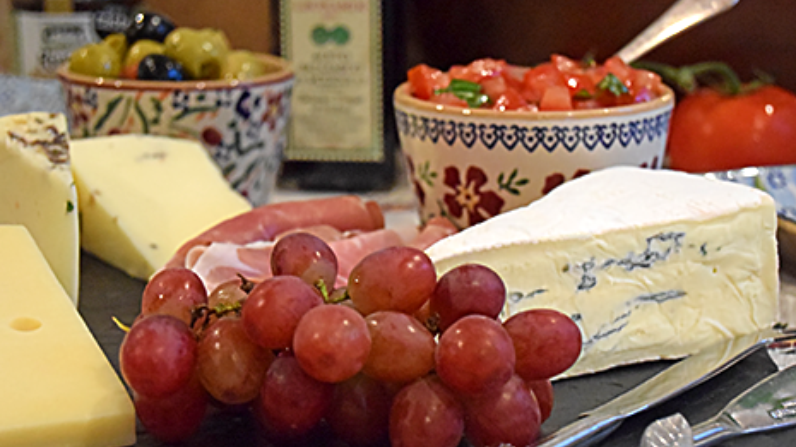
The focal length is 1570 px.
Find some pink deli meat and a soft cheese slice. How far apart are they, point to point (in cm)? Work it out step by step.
Pink deli meat: at (261, 244), depth ≈ 61.6 cm
Soft cheese slice: at (637, 261), depth ≈ 56.1 cm
Offset across the image ≈ 14.2 cm
Depth offset = 61.6 - 56.1 = 5.5 cm
Distance = √(offset across the image² + depth offset²) = √(14.2² + 5.5²) = 15.2 cm
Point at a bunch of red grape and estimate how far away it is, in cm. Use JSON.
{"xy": [350, 353], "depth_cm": 46.6}
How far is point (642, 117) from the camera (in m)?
0.641
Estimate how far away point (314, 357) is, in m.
0.465
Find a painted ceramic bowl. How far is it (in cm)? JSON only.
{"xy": [517, 149], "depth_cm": 63.6}
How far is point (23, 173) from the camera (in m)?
0.611
